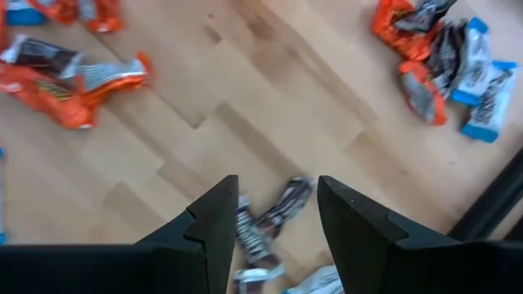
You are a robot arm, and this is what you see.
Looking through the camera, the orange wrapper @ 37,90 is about 24.1cm away.
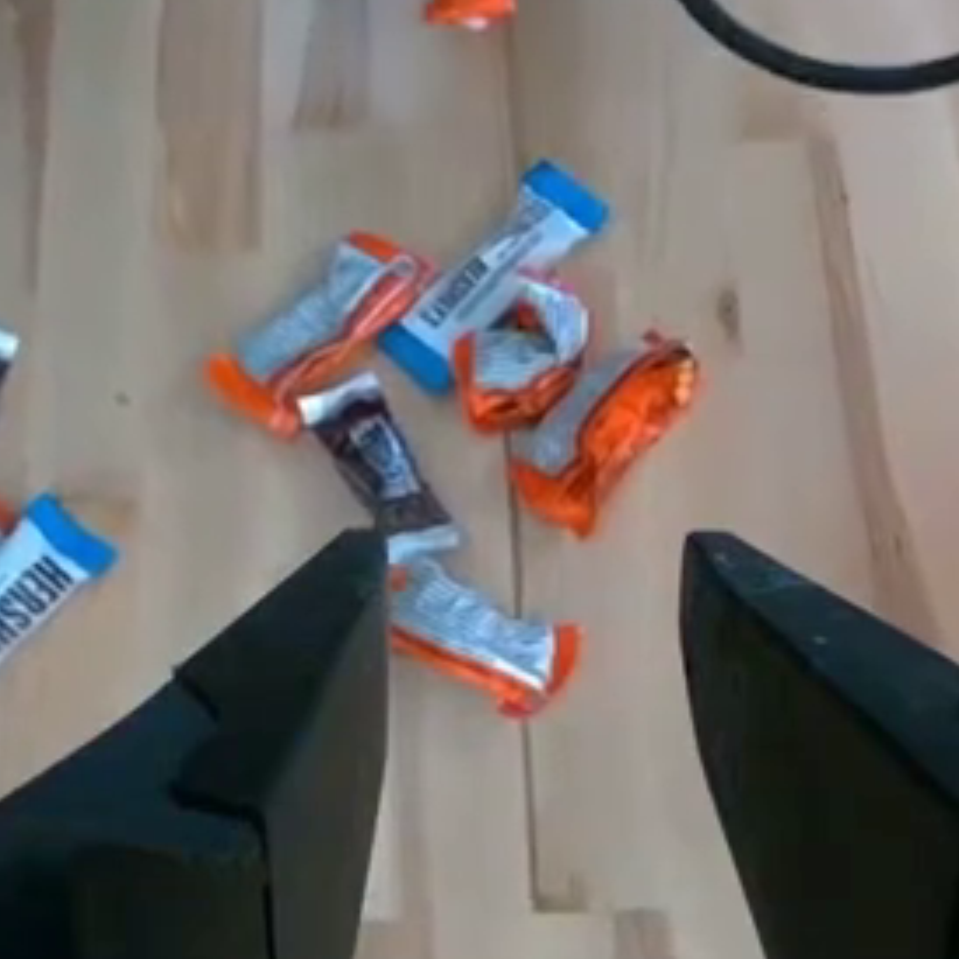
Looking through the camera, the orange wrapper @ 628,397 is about 38.2cm away.
